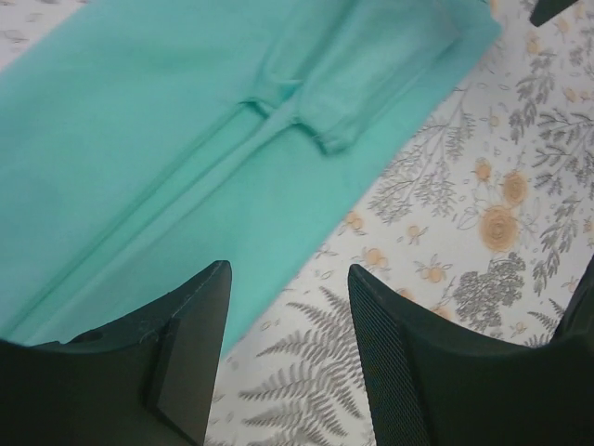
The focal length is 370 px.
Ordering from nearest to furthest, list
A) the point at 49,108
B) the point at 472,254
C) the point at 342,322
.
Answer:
1. the point at 49,108
2. the point at 342,322
3. the point at 472,254

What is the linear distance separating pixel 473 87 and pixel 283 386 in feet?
0.984

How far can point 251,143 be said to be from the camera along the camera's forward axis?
0.256 metres

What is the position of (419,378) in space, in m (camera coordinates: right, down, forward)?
(0.024, 0.028, 0.066)

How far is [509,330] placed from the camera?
324 mm

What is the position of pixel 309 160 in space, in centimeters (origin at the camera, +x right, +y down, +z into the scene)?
(1.5, -5.0, 27.4)

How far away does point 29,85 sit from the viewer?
22.8cm

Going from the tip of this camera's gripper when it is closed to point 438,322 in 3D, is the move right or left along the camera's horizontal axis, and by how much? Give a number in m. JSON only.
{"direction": "right", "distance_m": 0.037}

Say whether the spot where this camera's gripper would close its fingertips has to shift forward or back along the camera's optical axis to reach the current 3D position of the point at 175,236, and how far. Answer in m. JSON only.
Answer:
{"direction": "forward", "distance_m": 0.100}

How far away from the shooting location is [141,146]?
0.245 metres

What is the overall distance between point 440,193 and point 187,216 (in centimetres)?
20.7

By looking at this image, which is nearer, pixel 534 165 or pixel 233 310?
pixel 233 310

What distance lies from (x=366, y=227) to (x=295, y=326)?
94 mm

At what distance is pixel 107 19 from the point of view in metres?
0.239

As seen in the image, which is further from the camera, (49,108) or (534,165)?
(534,165)

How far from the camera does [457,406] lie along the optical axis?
5.6 centimetres

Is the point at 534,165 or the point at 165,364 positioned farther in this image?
the point at 534,165

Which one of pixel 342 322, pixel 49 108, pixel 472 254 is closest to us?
pixel 49 108

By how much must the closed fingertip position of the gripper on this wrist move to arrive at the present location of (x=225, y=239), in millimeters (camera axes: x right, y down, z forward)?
(-44, -9, 108)

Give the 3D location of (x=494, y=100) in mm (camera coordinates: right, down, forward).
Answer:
(186, -114, 328)

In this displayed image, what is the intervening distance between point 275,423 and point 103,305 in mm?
147

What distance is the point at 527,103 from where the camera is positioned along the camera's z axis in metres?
0.339

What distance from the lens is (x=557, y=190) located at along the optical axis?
345 mm

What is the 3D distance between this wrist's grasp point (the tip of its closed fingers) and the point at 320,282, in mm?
132

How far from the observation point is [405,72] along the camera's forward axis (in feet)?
0.953

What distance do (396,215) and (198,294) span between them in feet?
0.735

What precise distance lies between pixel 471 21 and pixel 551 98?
116 millimetres
